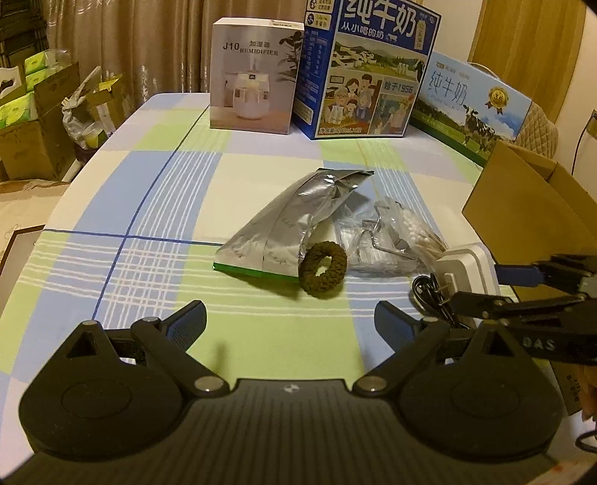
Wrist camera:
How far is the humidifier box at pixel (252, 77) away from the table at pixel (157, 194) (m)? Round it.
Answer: 0.23 meters.
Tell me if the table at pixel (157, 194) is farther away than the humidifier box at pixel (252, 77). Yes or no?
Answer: No.
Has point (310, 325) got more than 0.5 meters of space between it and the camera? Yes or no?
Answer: No.
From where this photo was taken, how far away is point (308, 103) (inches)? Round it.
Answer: 17 inches.
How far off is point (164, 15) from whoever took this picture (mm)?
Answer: 955 millimeters.
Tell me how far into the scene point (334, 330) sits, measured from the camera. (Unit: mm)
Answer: 215 millimeters.
